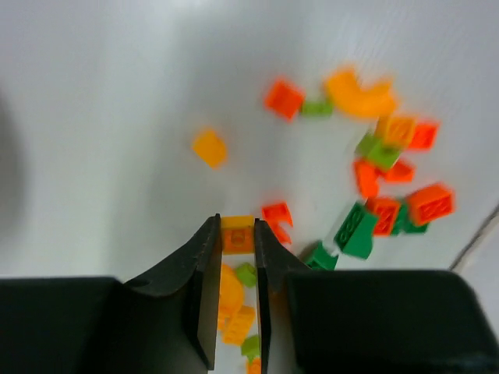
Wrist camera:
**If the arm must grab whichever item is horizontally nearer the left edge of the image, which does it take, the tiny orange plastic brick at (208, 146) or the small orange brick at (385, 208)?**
The tiny orange plastic brick.

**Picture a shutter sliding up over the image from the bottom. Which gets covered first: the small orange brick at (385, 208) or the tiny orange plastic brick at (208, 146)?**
The small orange brick.

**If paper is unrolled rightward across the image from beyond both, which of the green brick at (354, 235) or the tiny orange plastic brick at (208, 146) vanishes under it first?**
The tiny orange plastic brick.

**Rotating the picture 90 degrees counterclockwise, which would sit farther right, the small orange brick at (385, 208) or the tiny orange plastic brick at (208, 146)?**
The small orange brick.

